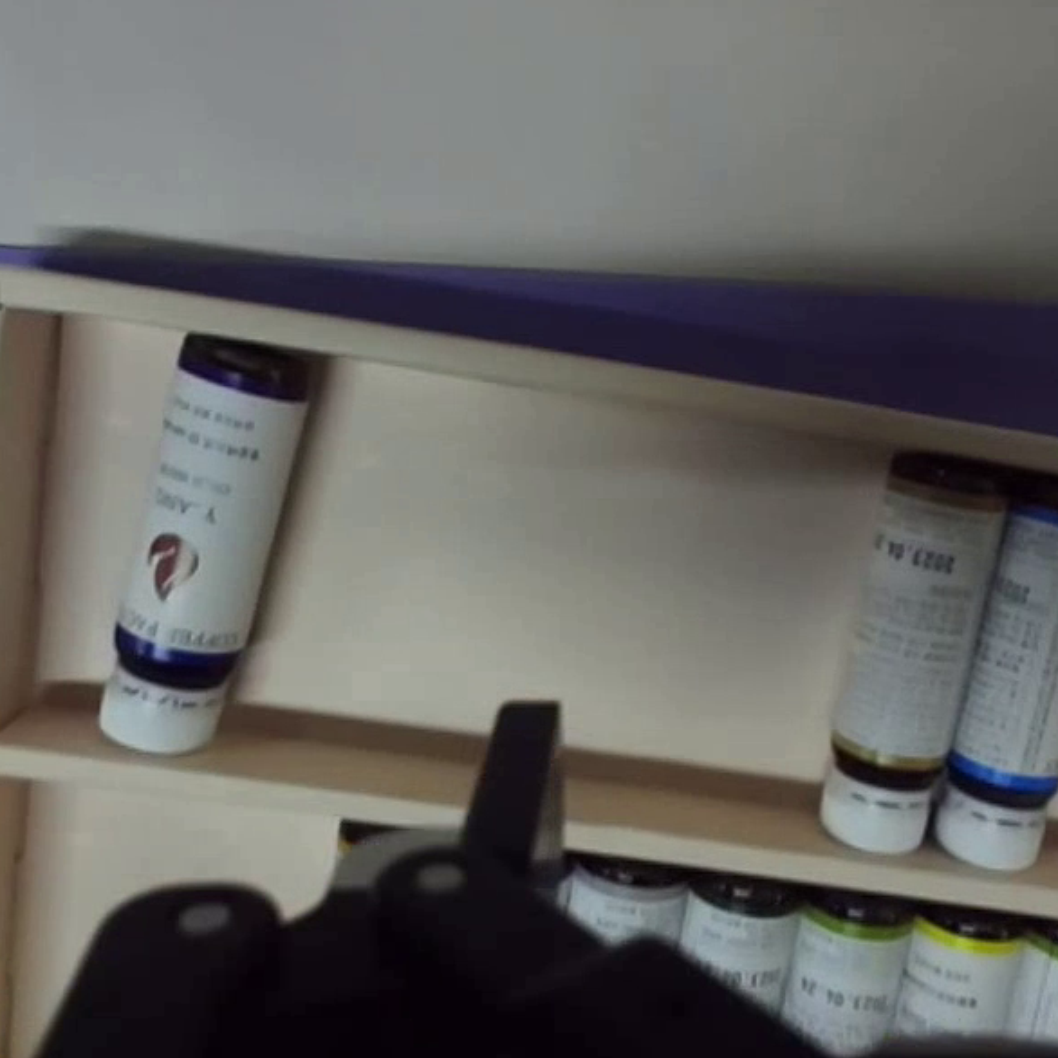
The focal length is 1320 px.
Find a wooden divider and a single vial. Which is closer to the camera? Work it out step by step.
Wooden divider: pixel (706, 816), depth ≈ 26.9 cm
Single vial: pixel (215, 508), depth ≈ 24.2 cm
Compare the depths: 24.2 < 26.9
Closer: single vial
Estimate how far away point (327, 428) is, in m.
0.262
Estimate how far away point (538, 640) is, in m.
0.274
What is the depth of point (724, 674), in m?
0.278
